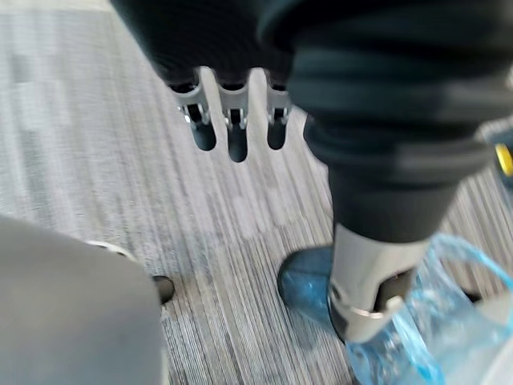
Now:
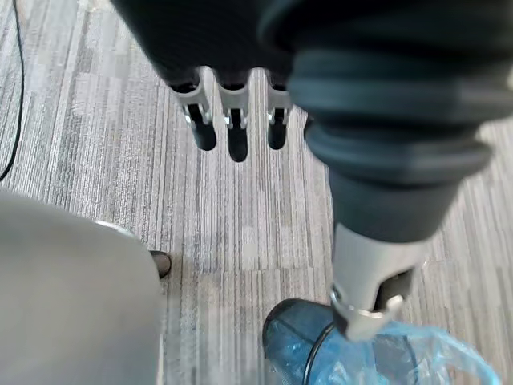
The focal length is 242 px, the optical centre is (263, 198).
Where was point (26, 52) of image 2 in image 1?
out of view
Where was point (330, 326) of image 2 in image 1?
hidden
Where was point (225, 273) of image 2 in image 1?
[228, 249]
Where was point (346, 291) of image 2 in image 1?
on the gripper
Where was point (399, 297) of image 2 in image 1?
on the gripper
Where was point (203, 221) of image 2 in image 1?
[194, 207]
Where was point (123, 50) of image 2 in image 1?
[56, 50]
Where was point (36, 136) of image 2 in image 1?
out of view
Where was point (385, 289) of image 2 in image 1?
on the gripper
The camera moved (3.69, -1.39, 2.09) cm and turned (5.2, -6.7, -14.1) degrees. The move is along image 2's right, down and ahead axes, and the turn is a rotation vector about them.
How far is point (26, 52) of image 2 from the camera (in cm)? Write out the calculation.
Match in image 1: out of view, so can't triangulate
Depth ≈ 52.9 cm
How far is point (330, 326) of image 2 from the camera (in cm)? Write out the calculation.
Match in image 1: hidden, so can't triangulate
Depth ≈ 37.0 cm
